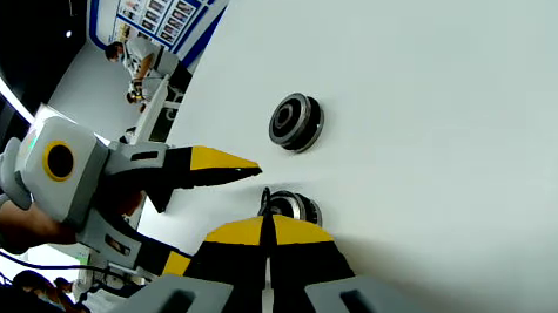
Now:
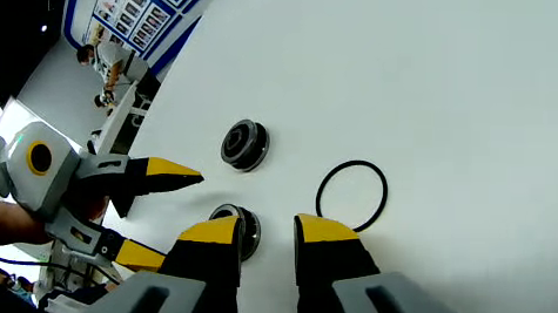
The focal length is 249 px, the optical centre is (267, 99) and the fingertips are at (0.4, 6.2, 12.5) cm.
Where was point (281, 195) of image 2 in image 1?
[340, 177]
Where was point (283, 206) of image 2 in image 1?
[342, 191]
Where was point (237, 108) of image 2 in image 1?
[284, 85]
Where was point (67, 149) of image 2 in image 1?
[92, 143]
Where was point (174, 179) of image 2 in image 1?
[225, 173]
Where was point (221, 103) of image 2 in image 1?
[265, 81]
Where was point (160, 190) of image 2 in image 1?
[207, 184]
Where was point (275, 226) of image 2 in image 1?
[335, 213]
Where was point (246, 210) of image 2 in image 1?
[304, 197]
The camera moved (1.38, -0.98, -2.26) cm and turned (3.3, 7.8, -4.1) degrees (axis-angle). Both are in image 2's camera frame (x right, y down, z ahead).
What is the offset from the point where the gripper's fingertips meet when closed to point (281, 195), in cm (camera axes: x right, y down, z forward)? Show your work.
Match in image 1: (340, 177)
Lens distortion: too large to triangulate
Depth by eye ≈ 16.1 cm
Right of the camera ≈ 0.9 cm
Down from the camera ≈ 6.5 cm
Offset = (right, down, depth) - fingertips = (0.9, 6.5, 16.1) - (0.4, 6.2, 12.5) = (0.5, 0.3, 3.6) cm
If I closed now, would that point be between the fingertips? no
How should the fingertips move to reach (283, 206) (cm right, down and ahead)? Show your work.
Match in image 1: (342, 191)
Lens distortion: too large to triangulate
Depth by eye ≈ 15.4 cm
Right of the camera ≈ 1.0 cm
Down from the camera ≈ 7.1 cm
Offset = (right, down, depth) - fingertips = (1.0, 7.1, 15.4) - (0.4, 6.2, 12.5) = (0.6, 0.9, 2.9) cm
If I closed now, would that point be between the fingertips? no
